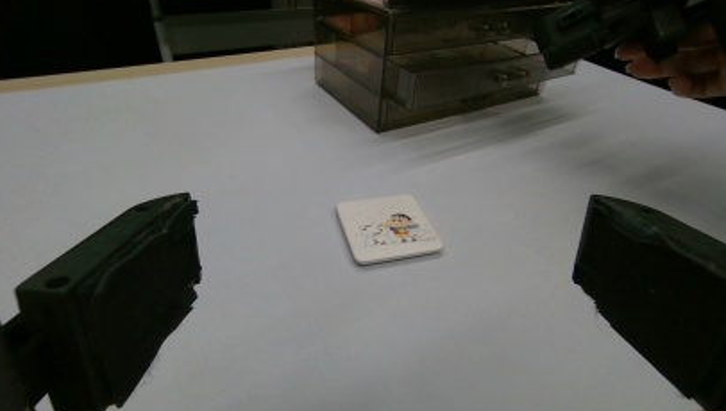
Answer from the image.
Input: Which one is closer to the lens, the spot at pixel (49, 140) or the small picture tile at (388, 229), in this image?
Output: Should be the small picture tile at (388, 229).
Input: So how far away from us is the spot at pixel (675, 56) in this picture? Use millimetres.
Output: 295 mm or so.
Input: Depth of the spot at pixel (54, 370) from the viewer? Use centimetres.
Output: That's 6.1 cm.
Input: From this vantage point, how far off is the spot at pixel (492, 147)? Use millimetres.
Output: Looks like 356 mm.
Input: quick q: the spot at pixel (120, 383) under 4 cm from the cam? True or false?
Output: false
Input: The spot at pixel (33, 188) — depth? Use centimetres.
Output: Approximately 26.7 cm.
